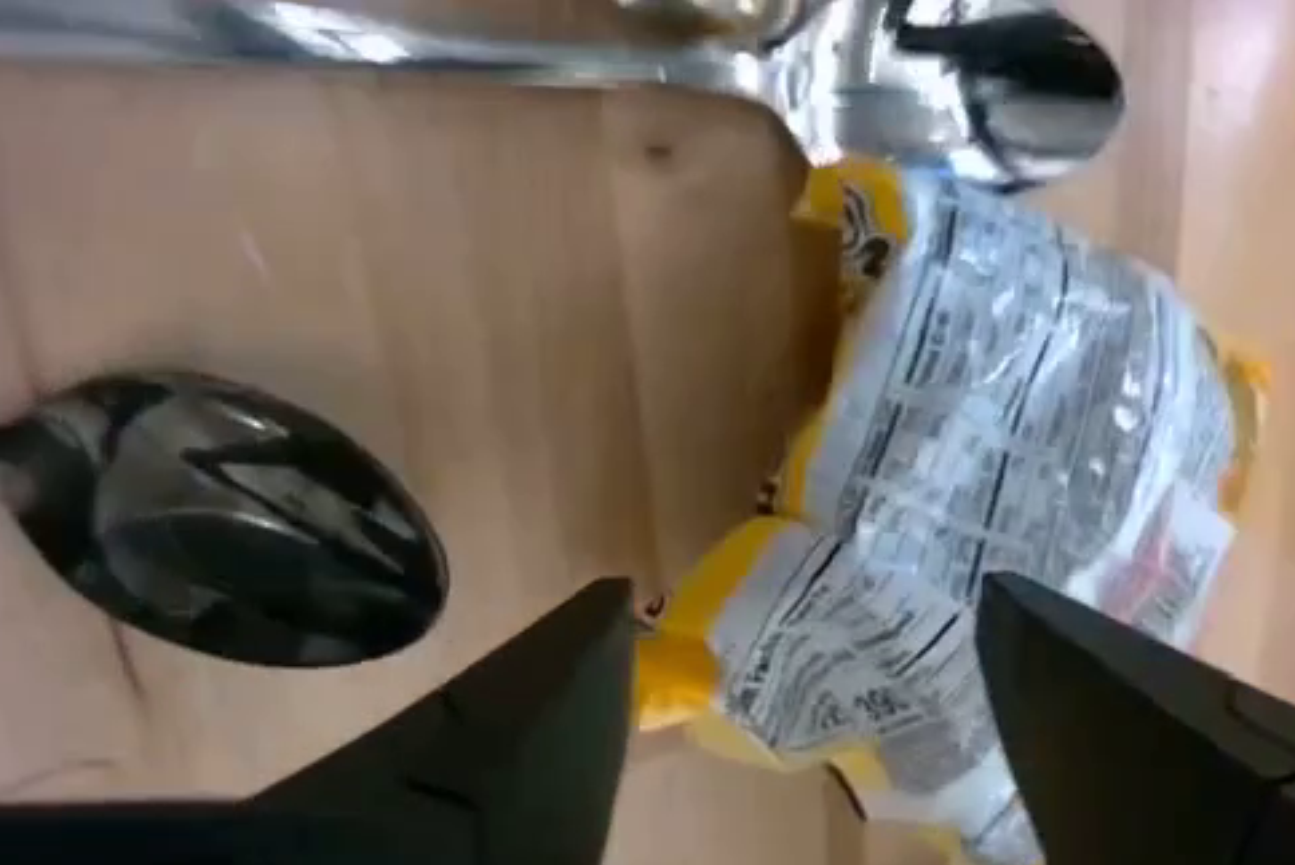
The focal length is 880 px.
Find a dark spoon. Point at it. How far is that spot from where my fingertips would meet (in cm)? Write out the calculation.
Where the fingertips would meet: pixel (828, 622), depth ≈ 10.9 cm
Dark spoon: pixel (242, 544), depth ≈ 13.6 cm
Forward = object depth - fingertip depth = 13.6 - 10.9 = 2.7 cm
Right of the fingertips ≈ -8.9 cm
Down from the fingertips ≈ -0.7 cm
Straight-line distance = √(forward² + right² + down²) = √(2.7² + (-8.9)² + (-0.7)²) = 9.3 cm
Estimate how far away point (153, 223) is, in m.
0.13
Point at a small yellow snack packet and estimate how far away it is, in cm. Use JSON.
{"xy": [1015, 480], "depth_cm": 14.0}
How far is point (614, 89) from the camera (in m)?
0.15
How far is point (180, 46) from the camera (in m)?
0.13
